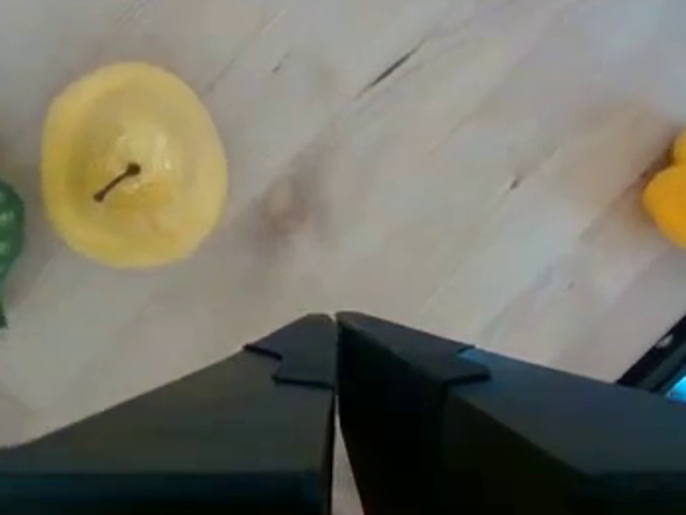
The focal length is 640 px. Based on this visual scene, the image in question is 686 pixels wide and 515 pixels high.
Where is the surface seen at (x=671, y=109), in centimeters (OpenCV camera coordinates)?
(17.0, -7.8, 35.2)

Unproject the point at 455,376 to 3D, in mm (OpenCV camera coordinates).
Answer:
(11, 12, 69)

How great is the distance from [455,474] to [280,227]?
24.1 centimetres

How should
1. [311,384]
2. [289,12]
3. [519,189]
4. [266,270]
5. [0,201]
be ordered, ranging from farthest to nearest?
[519,189], [266,270], [289,12], [0,201], [311,384]

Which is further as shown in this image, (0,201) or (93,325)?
(93,325)

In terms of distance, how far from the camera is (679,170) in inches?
13.20

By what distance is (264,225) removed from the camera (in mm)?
297

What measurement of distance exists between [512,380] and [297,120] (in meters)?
0.23

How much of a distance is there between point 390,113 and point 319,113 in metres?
0.04

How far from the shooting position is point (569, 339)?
37.8 centimetres

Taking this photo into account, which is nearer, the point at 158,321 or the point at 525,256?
the point at 158,321

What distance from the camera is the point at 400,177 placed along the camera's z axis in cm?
31.2

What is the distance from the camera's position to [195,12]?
0.26 m

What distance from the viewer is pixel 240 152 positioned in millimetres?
282

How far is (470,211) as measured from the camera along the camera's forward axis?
331 mm

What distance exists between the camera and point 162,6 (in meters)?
0.25

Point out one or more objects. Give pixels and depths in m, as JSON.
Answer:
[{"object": "yellow pear-like fruit", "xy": [134, 164], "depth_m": 0.193}]

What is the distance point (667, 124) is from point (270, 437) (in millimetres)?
362
